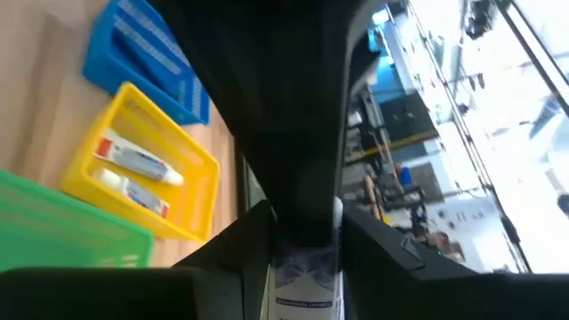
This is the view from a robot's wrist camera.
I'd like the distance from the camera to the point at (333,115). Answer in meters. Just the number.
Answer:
0.062
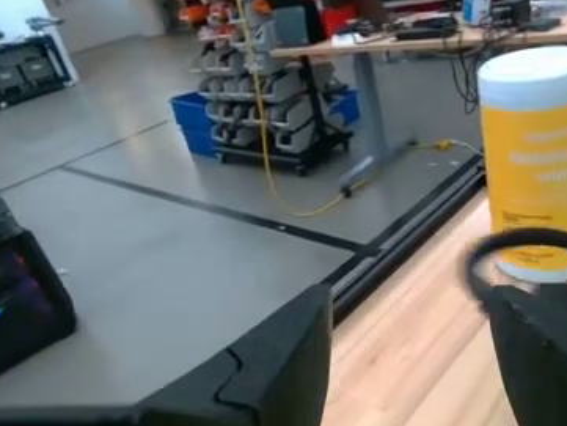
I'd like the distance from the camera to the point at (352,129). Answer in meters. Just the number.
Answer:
3.532
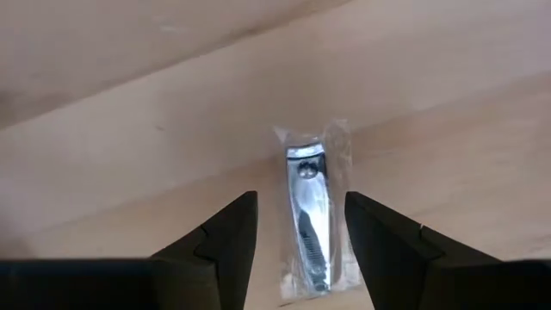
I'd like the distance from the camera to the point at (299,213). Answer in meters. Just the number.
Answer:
0.127
